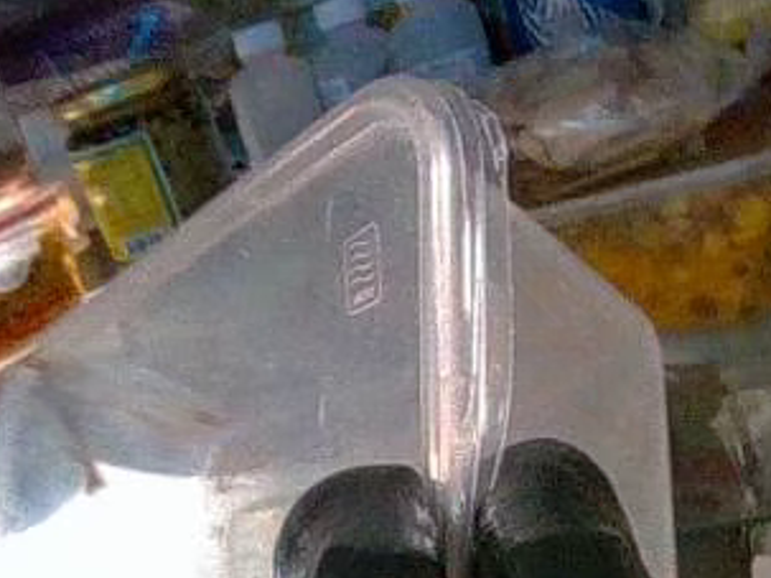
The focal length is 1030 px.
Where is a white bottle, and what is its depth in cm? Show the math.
Pixel: (270, 95)
Opposite edges: (233, 99), (312, 79)
Apparent size = sqrt((312 - 233)**2 + (99 - 79)**2) = 81 px
True size ~ 3.9 cm
Distance from the camera = focal length * true size / apparent size = 1030 * 3.9 / 81 = 49.6 cm
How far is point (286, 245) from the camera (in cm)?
14.1
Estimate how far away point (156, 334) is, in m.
0.168
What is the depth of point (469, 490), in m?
0.094
